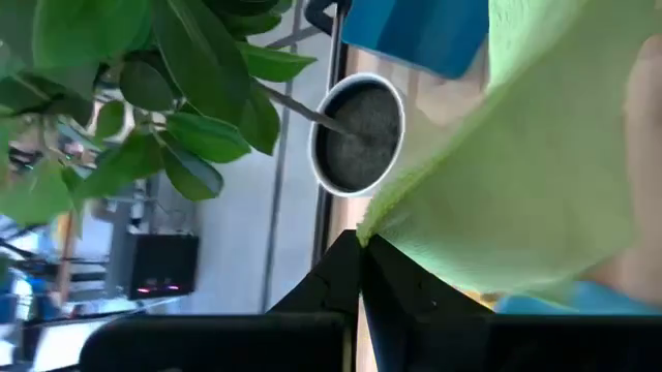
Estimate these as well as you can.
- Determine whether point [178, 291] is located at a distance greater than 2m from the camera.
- yes
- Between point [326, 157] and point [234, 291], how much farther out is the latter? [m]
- 1.9m
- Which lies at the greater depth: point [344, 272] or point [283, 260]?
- point [283, 260]
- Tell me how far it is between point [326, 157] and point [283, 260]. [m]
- 1.7m
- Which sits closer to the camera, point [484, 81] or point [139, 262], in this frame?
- point [484, 81]
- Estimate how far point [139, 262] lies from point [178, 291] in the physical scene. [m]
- 0.4m
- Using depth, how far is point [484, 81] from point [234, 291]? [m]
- 2.2m
